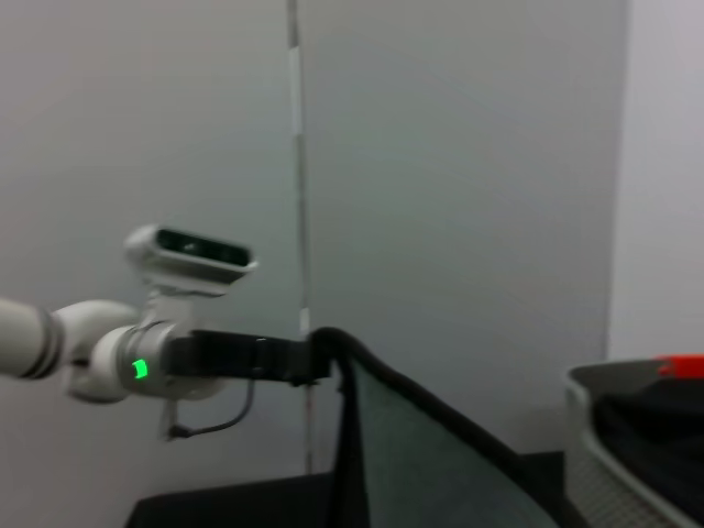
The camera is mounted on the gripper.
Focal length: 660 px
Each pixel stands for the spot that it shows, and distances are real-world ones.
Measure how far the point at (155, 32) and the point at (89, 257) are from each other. 9.3 inches
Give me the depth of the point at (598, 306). 32.3 inches
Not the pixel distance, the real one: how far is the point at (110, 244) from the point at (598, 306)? 22.4 inches
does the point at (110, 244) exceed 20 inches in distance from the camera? yes
